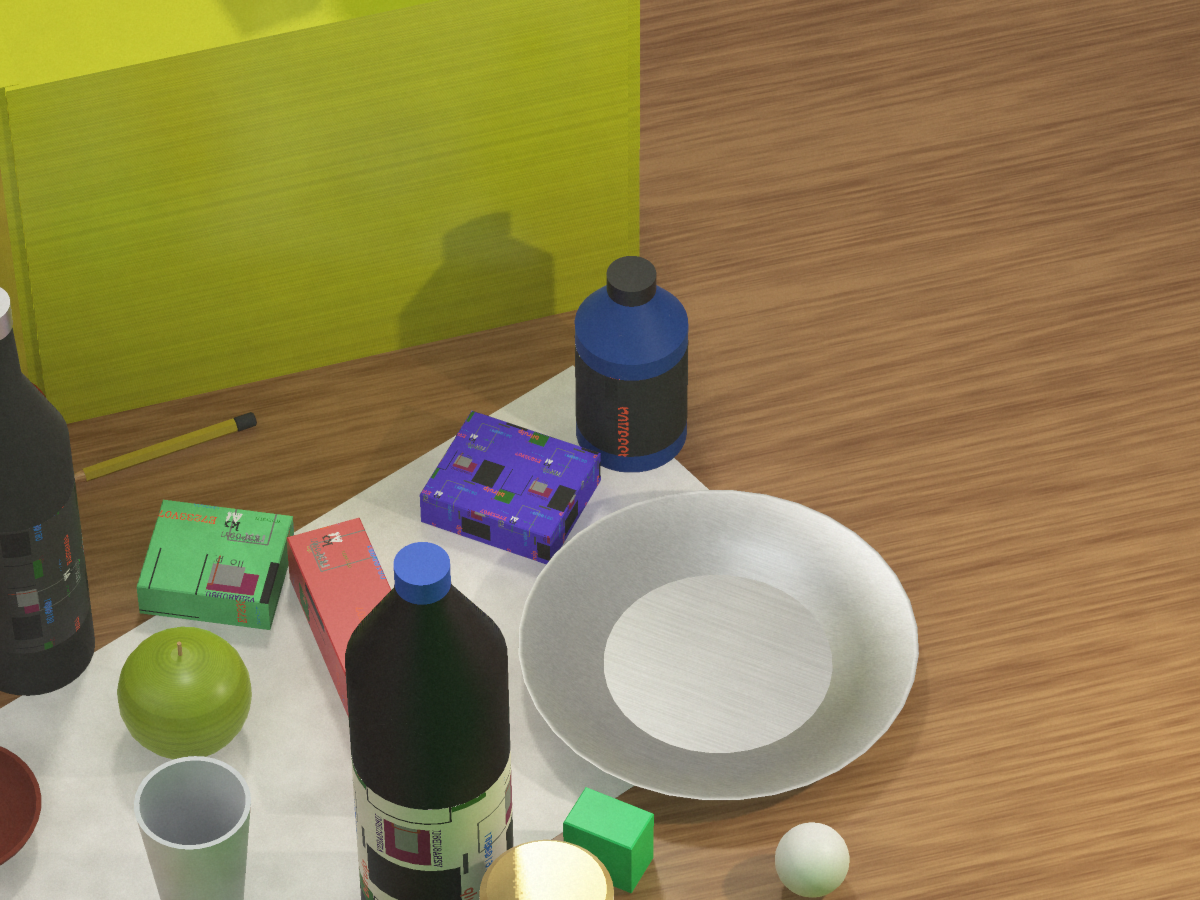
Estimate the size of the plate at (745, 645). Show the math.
Physical span ≈ 23.6 cm
Endpoints: (519, 645), (917, 645)
Span in pixels = 917 - 519 = 398 px
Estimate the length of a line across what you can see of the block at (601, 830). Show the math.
Physical span ≈ 5.7 cm
Endpoints: (570, 811), (651, 860)
Span in pixels = √((651 - 570)² + (860 - 811)²) = 95 px
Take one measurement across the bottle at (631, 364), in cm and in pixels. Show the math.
Physical span ≈ 6.8 cm
Endpoints: (575, 364), (687, 364)
Span in pixels = 687 - 575 = 112 px
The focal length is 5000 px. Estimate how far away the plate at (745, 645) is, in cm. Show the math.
Distance = focal length · physical span / span in pixels = 5000 · 23.6 / 398 = 296.5 cm
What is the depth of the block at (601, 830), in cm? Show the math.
Distance = focal length · physical span / span in pixels = 5000 · 5.7 / 95 = 300.0 cm
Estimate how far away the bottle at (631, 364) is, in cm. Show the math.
Distance = focal length · physical span / span in pixels = 5000 · 6.8 / 112 = 303.6 cm
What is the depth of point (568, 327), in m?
3.171
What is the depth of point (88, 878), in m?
2.886
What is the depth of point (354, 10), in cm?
294.1
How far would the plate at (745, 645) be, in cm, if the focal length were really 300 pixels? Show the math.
Distance = focal length · physical span / span in pixels = 300 · 23.6 / 398 = 17.8 cm
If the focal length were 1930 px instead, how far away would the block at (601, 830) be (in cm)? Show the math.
Distance = focal length · physical span / span in pixels = 1930 · 5.7 / 95 = 115.8 cm
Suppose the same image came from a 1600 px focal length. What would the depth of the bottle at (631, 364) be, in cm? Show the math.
Distance = focal length · physical span / span in pixels = 1600 · 6.8 / 112 = 97.1 cm
